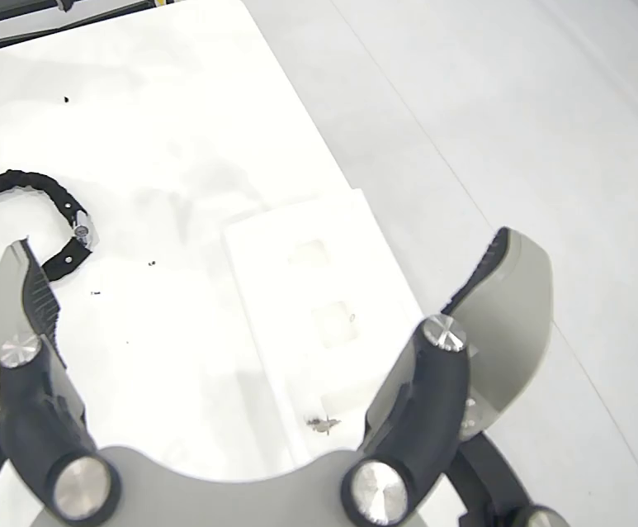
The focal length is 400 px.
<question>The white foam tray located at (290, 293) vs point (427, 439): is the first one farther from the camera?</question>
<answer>yes</answer>
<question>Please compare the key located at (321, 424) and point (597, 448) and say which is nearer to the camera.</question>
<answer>the key located at (321, 424)</answer>
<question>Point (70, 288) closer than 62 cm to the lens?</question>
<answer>yes</answer>
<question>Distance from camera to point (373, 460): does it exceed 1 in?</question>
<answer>yes</answer>
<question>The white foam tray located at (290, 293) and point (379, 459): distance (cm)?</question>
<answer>43.9 cm</answer>
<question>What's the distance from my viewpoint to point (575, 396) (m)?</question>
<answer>1.259 m</answer>
